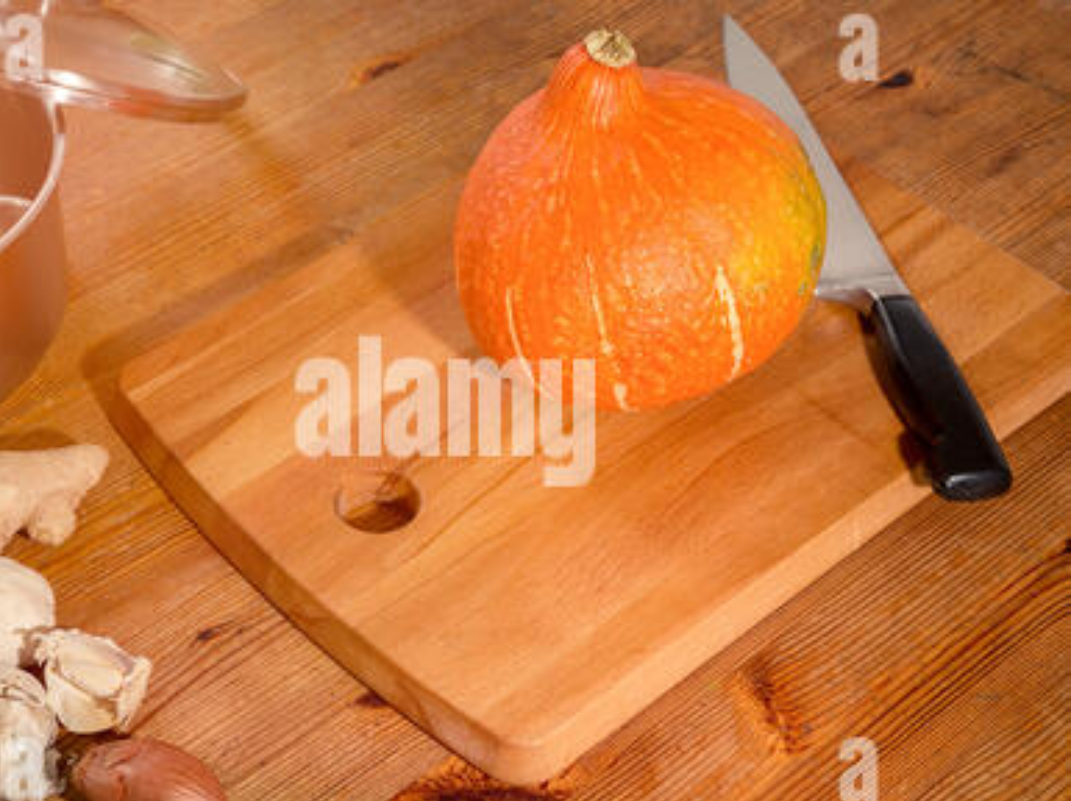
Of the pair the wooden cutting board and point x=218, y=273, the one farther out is point x=218, y=273.
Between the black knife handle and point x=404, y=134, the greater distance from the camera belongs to point x=404, y=134.
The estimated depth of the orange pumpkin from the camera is 0.94 metres.
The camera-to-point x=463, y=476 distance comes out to 1.02 metres.
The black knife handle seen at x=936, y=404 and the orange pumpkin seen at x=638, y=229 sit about 0.17 metres from each other.
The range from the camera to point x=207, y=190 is 1.20 metres.
